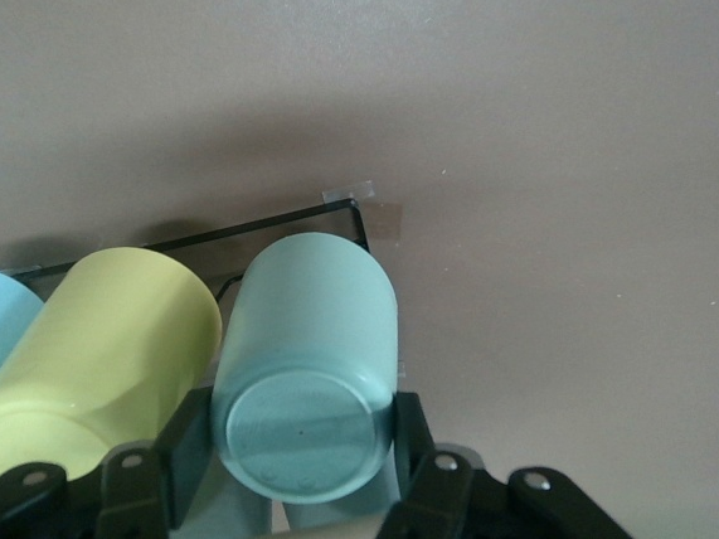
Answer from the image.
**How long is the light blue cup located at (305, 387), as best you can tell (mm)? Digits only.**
97

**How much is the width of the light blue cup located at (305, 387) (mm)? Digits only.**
53

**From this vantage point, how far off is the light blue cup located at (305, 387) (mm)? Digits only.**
134

